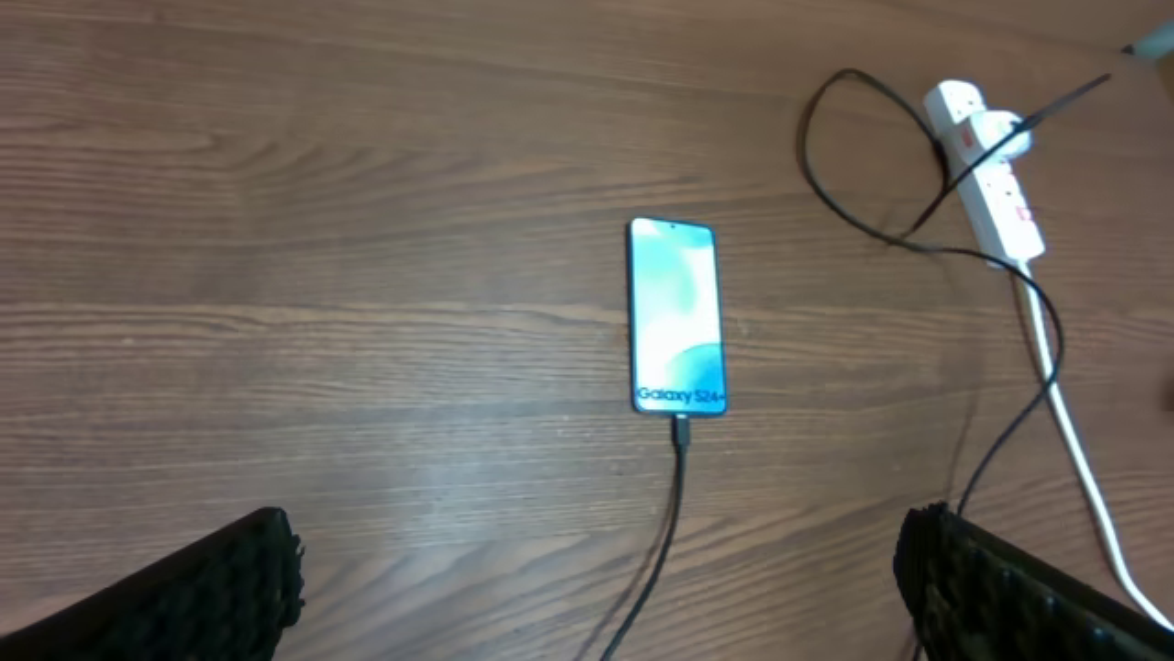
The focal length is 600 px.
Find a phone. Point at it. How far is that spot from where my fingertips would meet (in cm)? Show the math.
Where the fingertips would meet: pixel (582, 543), depth ≈ 9.5 cm
Phone: pixel (679, 351), depth ≈ 45.5 cm
Forward = object depth - fingertip depth = 45.5 - 9.5 = 36.0 cm
Right of the fingertips ≈ 7.0 cm
Down from the fingertips ≈ -1.9 cm
Straight-line distance = √(forward² + right² + down²) = √(36.0² + 7.0² + (-1.9)²) = 36.7 cm
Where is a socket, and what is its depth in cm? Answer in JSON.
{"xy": [1004, 226], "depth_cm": 58.9}
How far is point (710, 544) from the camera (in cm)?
42.6
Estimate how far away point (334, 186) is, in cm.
41.9
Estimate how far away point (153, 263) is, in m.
0.369
